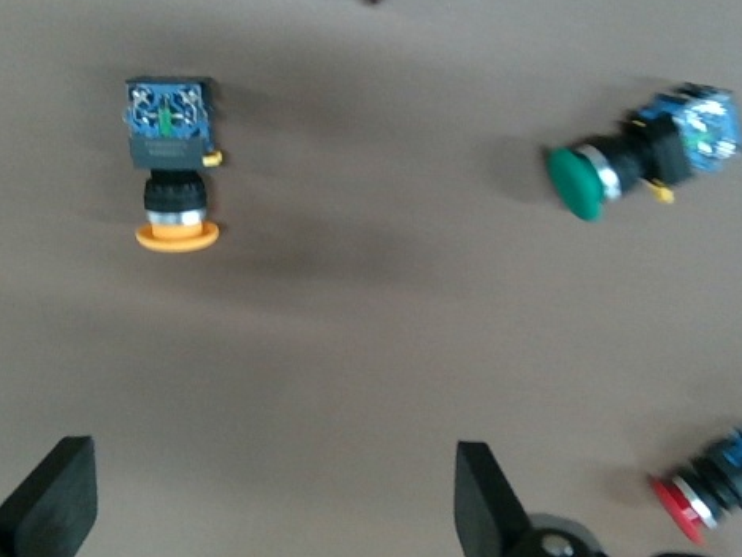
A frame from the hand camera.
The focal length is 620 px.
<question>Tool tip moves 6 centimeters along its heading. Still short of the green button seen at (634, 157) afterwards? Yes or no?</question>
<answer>Yes</answer>
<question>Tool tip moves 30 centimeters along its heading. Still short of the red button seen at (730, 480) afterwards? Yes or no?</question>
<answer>No</answer>
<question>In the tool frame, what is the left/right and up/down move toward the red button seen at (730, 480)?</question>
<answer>Right by 250 millimeters, then down by 106 millimeters</answer>
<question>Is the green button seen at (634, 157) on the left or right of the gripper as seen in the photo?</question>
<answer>Right</answer>
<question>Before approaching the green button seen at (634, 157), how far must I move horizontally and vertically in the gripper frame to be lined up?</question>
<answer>Right by 157 millimeters, then up by 79 millimeters</answer>
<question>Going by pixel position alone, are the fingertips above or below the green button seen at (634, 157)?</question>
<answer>Below</answer>
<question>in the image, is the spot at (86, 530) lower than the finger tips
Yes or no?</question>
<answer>Yes</answer>
